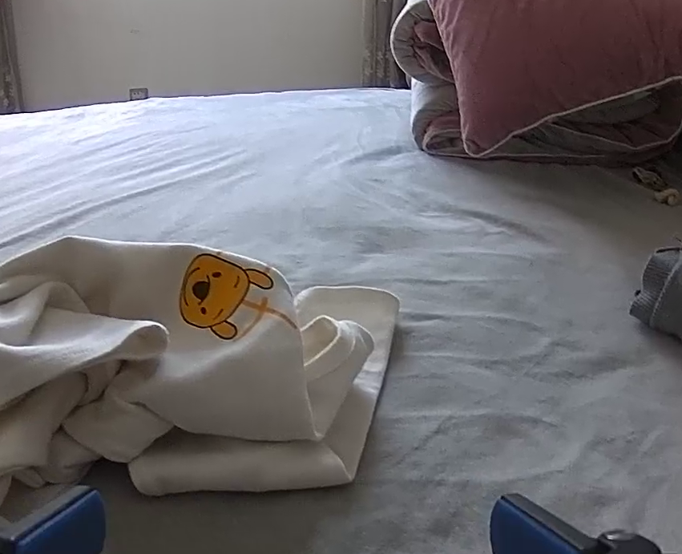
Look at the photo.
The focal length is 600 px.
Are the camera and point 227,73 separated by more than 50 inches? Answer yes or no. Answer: Yes
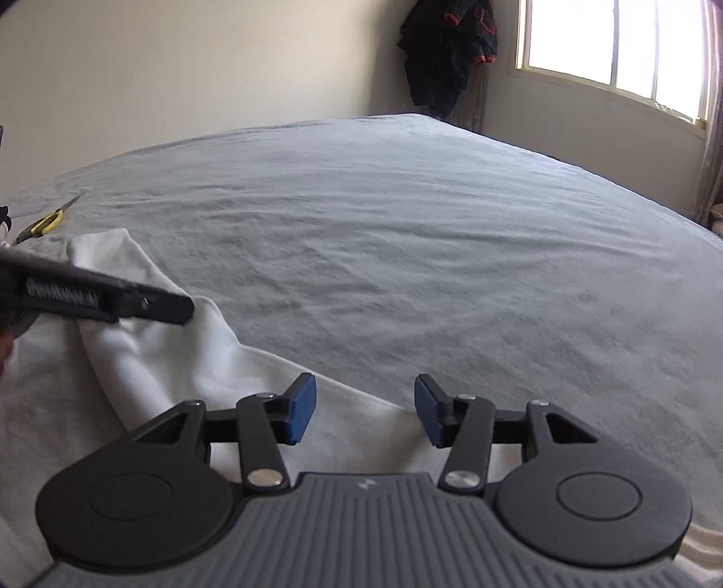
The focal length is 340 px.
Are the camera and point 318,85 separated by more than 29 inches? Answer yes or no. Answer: Yes
